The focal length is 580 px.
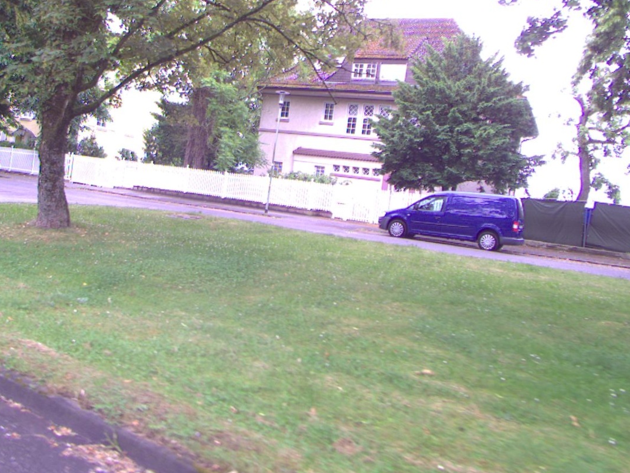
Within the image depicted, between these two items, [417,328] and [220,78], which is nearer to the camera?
[417,328]

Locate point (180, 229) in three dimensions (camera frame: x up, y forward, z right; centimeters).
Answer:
(16, 1337, -315)

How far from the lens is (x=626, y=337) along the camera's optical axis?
6.95m

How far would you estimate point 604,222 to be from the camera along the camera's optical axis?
22.5 m

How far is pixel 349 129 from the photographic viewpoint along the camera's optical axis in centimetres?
3588

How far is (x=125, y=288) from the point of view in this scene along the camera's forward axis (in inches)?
286

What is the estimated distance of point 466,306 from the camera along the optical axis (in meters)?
7.89

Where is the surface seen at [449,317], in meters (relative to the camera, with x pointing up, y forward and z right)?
(-0.93, 7.16, 1.60)

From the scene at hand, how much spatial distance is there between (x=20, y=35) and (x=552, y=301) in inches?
370

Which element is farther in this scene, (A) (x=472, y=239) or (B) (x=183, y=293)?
(A) (x=472, y=239)

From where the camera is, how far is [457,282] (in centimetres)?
964

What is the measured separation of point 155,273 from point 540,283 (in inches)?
260

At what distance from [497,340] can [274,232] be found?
27.9 ft

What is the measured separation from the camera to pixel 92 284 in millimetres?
7191

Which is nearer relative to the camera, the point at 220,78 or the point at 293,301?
the point at 293,301

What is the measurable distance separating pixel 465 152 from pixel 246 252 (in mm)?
15173

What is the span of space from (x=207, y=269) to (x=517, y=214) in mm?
13174

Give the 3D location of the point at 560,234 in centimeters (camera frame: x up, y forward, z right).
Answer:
(11, 2328, 942)

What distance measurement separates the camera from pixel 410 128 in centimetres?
2489

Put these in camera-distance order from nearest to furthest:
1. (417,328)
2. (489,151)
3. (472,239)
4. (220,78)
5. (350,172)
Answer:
(417,328), (472,239), (489,151), (220,78), (350,172)

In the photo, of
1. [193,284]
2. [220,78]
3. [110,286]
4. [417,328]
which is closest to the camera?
[417,328]

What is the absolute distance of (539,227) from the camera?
23493 mm

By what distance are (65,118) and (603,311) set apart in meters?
8.99
